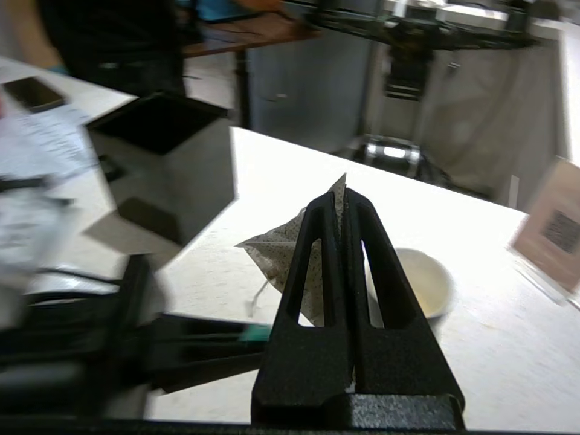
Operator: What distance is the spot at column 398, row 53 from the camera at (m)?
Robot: 1.153
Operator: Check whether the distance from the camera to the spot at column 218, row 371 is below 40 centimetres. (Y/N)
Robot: Y
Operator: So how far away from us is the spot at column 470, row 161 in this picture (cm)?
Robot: 156.1
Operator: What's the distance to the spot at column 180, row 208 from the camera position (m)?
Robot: 0.501
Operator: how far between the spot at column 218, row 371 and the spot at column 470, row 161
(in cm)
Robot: 159.1
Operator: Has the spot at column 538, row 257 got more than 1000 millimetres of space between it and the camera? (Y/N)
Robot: N
